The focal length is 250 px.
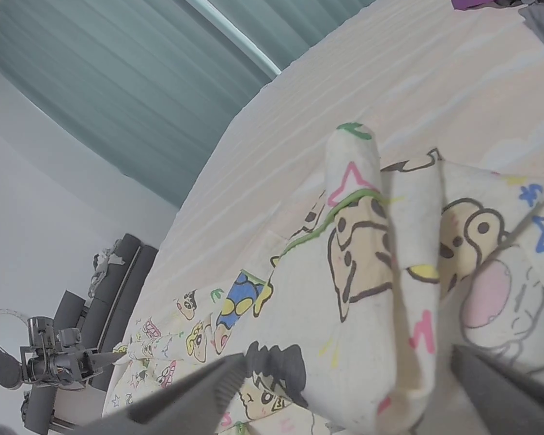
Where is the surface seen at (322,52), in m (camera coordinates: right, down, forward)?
(0.133, -0.524, 0.703)

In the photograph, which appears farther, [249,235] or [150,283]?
[150,283]

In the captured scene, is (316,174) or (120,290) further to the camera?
(120,290)

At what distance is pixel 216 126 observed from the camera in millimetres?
1847

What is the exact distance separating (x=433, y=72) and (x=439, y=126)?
90 millimetres

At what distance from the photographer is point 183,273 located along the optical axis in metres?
0.41

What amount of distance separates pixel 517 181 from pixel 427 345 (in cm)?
7.2

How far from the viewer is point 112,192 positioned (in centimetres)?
208.8

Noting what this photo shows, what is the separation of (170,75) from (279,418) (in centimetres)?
193.6

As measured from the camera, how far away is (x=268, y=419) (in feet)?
0.39

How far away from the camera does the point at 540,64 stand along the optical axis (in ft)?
0.29

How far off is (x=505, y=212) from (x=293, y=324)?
94mm

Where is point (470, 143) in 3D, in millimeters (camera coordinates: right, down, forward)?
(112, -46, 112)

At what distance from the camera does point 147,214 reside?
88.93 inches

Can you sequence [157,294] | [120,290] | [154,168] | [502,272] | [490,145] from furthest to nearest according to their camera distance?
[154,168] > [120,290] > [157,294] > [490,145] > [502,272]

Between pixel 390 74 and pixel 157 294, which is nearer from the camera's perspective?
pixel 390 74

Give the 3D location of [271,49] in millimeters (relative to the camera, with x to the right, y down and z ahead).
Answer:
(-53, -988, 1352)

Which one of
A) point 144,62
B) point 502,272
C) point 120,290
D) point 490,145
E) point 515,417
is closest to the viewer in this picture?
point 515,417

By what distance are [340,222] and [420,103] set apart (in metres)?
0.16

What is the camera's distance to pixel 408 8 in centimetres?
38.5

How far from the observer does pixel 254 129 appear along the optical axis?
0.65 metres

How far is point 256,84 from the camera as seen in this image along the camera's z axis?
1536 millimetres

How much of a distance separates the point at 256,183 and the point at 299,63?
0.77 meters
